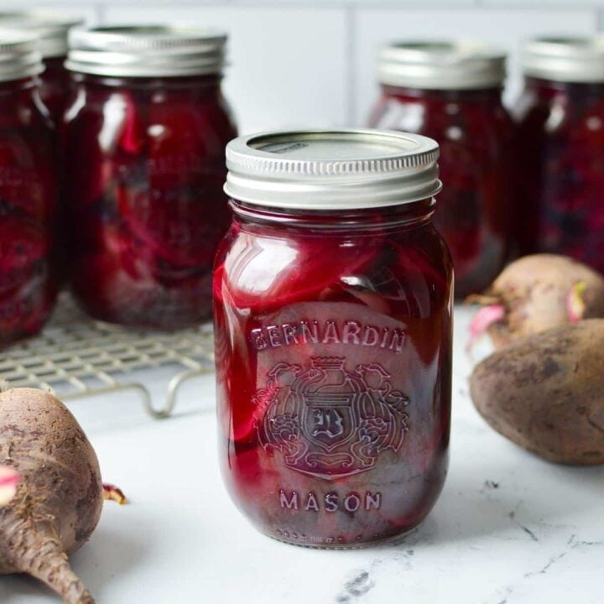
[request] What distance separates the silver metal lid seen at (332,169) from the camera? No need to be exact.
[reply] Roughly 55 cm.
[request] Checking: how far is the spot at pixel (261,164) from my camera right now? No need to be exact.
[reply] Roughly 56 cm.
[request] Using depth, how far is the silver metal lid seen at (332,169) from the spot at pixel (525,455)? No need to be exact.
[reply] The distance is about 17 cm.
[request] Does the gap between the lens and the spot at pixel (525,455) exceed 100 cm?
[reply] no
[request] From where this photo was taken, how far away is the spot at pixel (158,198)? No need to be exact.
[reply] I'd say 75 cm.
[request] how far the spot at pixel (420,316) from the spot at pixel (261,164)
No need to be exact.
[reply] Approximately 7 cm.
[request] For this image, determine the depth of the spot at pixel (420,316). No need to be exact.
[reply] Maybe 57 cm.
